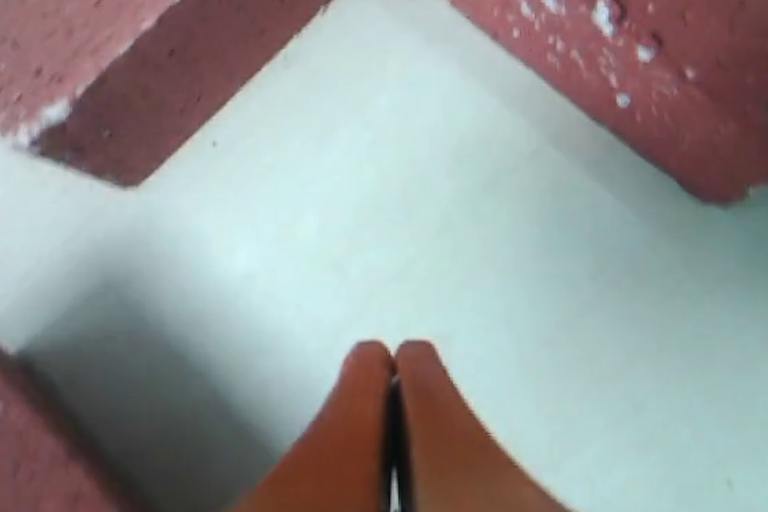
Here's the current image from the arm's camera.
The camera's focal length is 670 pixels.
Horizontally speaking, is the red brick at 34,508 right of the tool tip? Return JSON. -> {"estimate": false}
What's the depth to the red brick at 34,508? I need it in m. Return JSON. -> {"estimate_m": 0.141}
